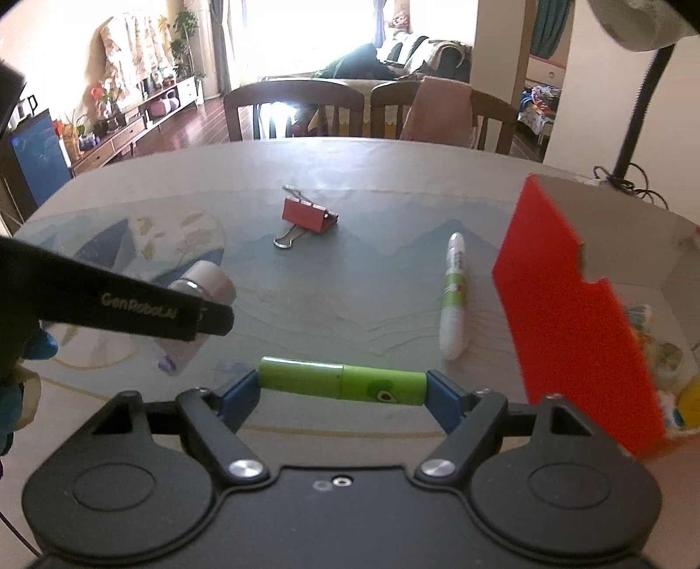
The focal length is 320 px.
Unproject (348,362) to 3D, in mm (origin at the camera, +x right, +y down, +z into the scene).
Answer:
(4, 43, 220)

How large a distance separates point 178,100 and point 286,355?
4.097 metres

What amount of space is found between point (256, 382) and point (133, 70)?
382.0 cm

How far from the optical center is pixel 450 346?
0.693 ft

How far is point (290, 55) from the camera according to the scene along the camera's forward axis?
3.396m

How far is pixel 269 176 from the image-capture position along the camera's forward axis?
402mm

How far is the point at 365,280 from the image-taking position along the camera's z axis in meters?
0.272

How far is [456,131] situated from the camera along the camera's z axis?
81.3 cm

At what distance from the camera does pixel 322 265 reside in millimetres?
285

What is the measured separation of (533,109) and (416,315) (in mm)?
3426

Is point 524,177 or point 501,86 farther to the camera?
point 501,86

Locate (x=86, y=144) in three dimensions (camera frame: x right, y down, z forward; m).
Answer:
(-2.124, -1.279, 1.839)

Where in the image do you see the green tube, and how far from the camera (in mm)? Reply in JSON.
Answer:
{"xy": [340, 383], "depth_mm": 125}

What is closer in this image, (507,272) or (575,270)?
(575,270)

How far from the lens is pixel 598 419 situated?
0.115 m

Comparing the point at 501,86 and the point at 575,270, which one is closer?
the point at 575,270

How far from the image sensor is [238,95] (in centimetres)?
79.1

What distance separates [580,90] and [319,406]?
3.407ft
